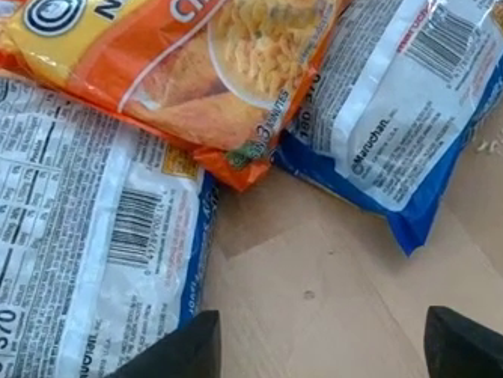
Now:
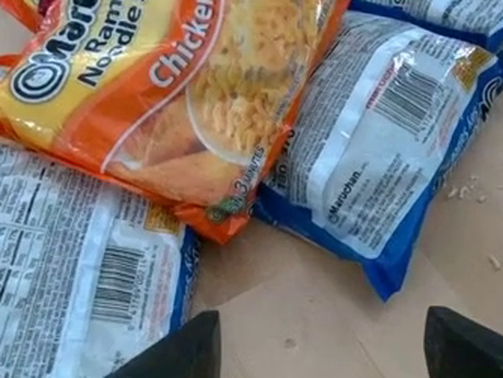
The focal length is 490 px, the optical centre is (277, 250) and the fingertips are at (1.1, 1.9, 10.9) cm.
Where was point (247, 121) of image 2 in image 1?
[271, 62]
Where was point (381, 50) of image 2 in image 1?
out of view
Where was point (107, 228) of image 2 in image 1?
[124, 170]
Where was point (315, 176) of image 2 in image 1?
[340, 124]
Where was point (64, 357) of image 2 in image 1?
[79, 300]
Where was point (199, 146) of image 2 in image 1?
[220, 88]
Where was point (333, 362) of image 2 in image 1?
[352, 315]
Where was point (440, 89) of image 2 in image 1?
[477, 34]
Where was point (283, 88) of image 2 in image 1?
[310, 27]
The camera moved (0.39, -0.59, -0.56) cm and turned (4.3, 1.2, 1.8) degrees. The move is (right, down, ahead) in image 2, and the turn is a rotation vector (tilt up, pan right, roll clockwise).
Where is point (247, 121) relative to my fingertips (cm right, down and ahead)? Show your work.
Match in image 1: (271, 62)
Lens distortion: small
Without the rotation = (271, 62) rotated by (-4.3, -1.2, -1.8) degrees = (256, 103)
Disparity in y = 103 − 121 = -18 px
Pixels from centre = 103 − 250 = -147 px
Depth = (focal length × move down − pixels from centre × move ahead) / disparity = (490 × (-0.59) − (-147) × (-0.56)) / (-18) = (-289.1 − 82.32) / (-18) = -371.42 / (-18) = 20.6 cm
Right of the camera = (x − centre x) × depth / focal length = (247 − 277) × 20.6 / 490 = -1.3 cm
Down from the camera = (y − centre y) × depth / focal length = (121 − 250) × 20.6 / 490 = -5.4 cm
From the fingertips = (right, down, depth) − fingertips = (-1.3, -5.4, 20.6) − (1.1, 1.9, 10.9) = (-2.4, -7.3, 9.7) cm
Between the fingers? no
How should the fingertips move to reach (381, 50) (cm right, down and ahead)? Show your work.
Match in image 1: out of view, so can't triangulate
Depth ≈ 21.7 cm
Right of the camera = (x − centre x) × depth / focal length = (381 − 277) × 21.7 / 490 = 4.6 cm
Down from the camera = (y − centre y) × depth / focal length = (50 − 250) × 21.7 / 490 = -8.9 cm
From the fingertips = (right, down, depth) − fingertips = (4.6, -8.9, 21.7) − (1.1, 1.9, 10.9) = (3.5, -10.8, 10.8) cm
Between the fingers? no
